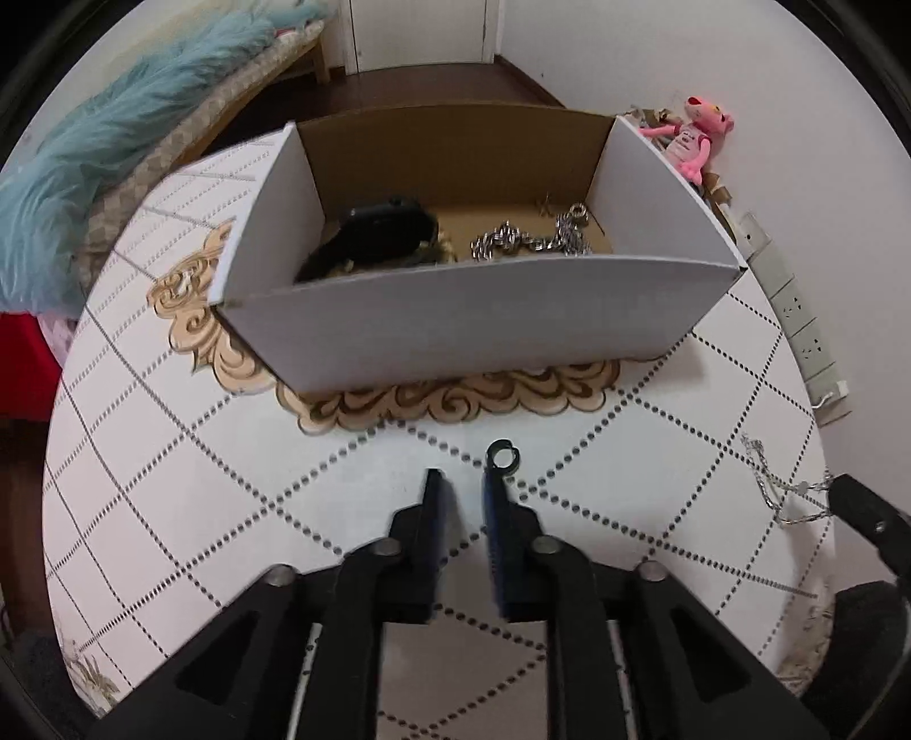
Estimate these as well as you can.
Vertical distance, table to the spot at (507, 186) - 1.5 cm
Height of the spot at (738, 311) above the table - 0.0 cm
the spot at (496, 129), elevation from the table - 5.4 cm
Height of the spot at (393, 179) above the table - 2.5 cm
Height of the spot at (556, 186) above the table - 1.6 cm
